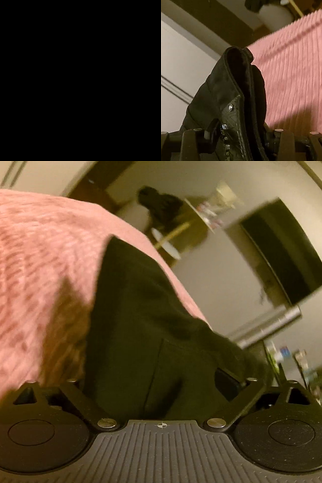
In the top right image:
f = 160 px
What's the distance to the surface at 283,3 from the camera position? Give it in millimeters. 1434 millimeters
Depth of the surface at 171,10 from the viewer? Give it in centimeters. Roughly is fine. 249 centimeters
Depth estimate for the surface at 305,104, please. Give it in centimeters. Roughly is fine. 23 centimeters
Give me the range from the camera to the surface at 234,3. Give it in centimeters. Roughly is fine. 228 centimeters
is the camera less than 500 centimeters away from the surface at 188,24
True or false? True
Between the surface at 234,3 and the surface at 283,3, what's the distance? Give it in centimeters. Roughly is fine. 108 centimeters
